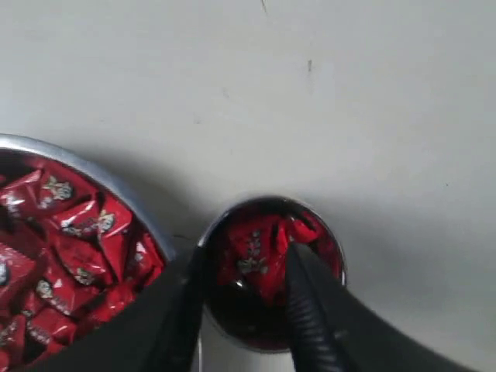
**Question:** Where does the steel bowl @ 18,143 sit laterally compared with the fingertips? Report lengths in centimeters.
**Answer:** 11.8 cm left

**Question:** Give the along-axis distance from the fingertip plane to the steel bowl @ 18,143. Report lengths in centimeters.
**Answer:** 9.4 cm

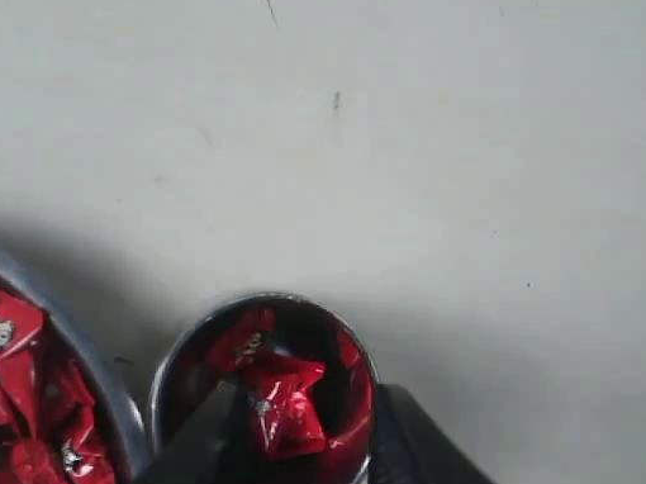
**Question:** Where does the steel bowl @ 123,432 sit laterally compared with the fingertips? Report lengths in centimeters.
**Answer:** 6.2 cm left

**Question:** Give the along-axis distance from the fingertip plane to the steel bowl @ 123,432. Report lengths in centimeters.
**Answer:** 7.5 cm

